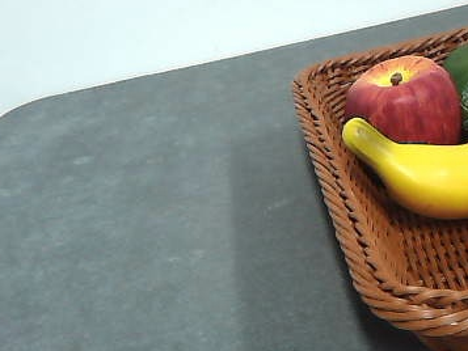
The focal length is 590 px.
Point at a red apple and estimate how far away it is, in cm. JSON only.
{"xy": [405, 96], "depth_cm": 33.5}
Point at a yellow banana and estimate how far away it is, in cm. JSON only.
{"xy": [466, 181], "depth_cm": 30.6}
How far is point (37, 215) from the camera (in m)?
0.460
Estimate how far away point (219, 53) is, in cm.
69.6
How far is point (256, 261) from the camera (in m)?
0.357
